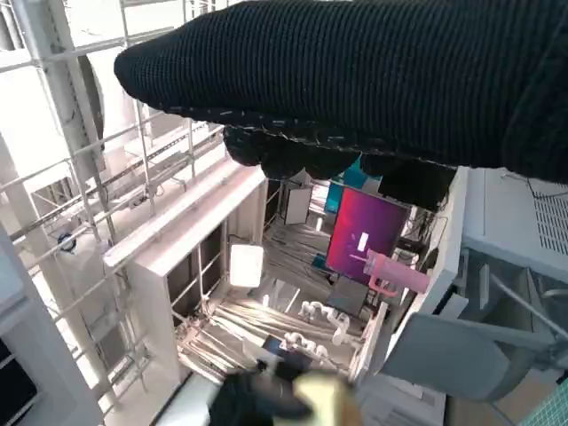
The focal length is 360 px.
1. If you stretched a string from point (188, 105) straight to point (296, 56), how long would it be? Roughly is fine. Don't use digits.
one inch
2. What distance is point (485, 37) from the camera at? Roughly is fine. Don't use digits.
two inches
